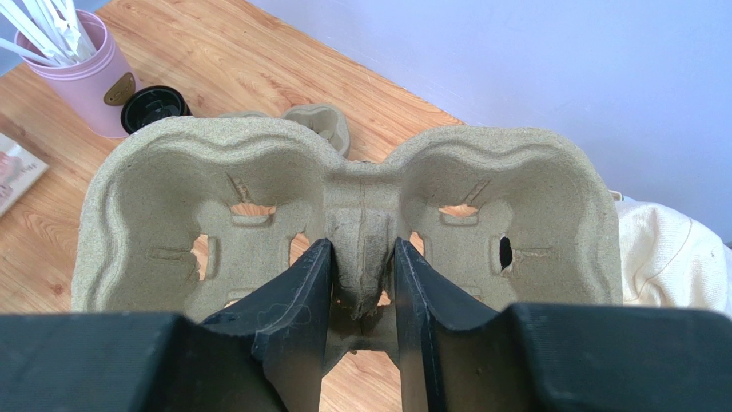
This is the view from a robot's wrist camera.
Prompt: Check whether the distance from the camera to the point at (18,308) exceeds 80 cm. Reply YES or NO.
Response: NO

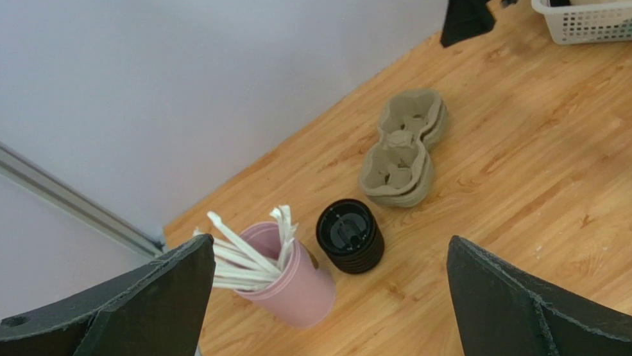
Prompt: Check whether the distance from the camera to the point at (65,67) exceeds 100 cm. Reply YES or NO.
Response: NO

